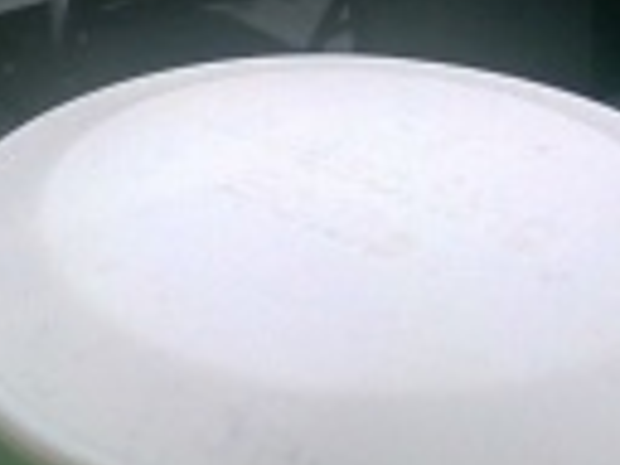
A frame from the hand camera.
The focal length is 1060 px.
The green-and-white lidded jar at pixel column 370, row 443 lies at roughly 6.0cm from the camera.
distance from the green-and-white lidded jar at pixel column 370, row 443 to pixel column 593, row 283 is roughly 2.2cm
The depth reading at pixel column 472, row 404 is 6.3cm.
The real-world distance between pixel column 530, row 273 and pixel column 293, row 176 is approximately 2.0cm.
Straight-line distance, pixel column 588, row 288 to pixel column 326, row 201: 2.0cm.
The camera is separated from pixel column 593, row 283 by 7.3cm.
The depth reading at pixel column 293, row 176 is 8.2cm.
